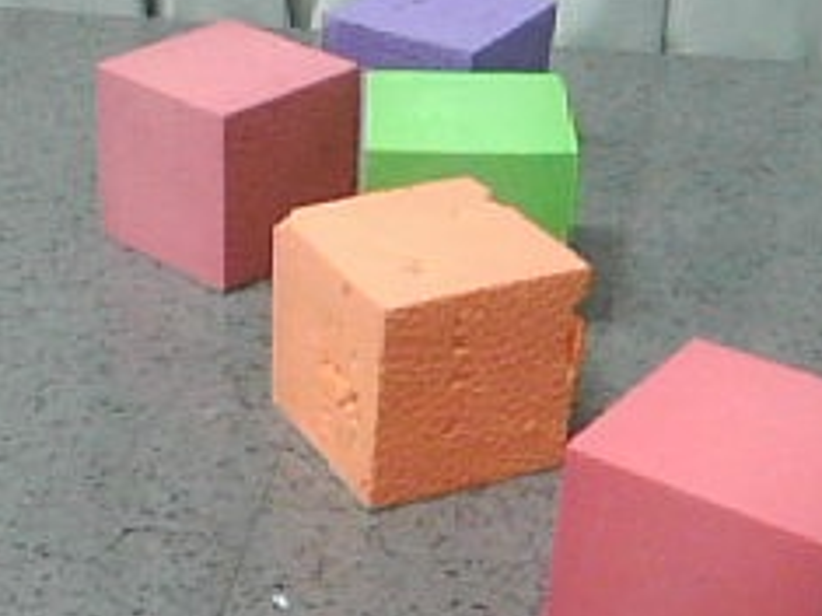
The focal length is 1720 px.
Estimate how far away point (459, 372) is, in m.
0.44
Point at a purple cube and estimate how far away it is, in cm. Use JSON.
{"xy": [431, 19], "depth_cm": 58.3}
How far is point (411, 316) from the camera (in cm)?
42.1
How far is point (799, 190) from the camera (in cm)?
61.2
